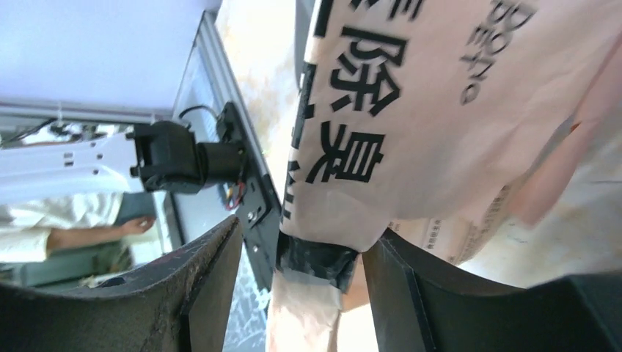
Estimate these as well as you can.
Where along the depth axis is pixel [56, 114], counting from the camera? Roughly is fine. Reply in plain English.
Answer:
Seen from the camera, pixel [56, 114] lies at a depth of 63 cm.
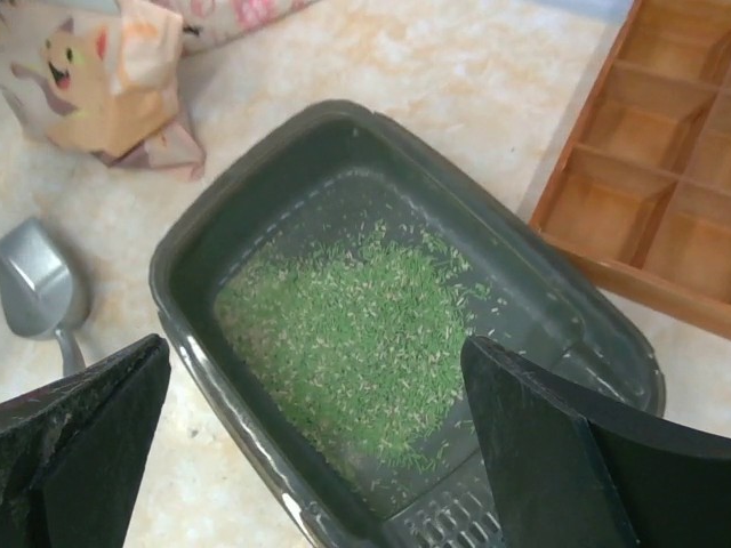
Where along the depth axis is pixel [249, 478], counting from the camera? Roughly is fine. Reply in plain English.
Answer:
Seen from the camera, pixel [249, 478] lies at a depth of 41 cm.
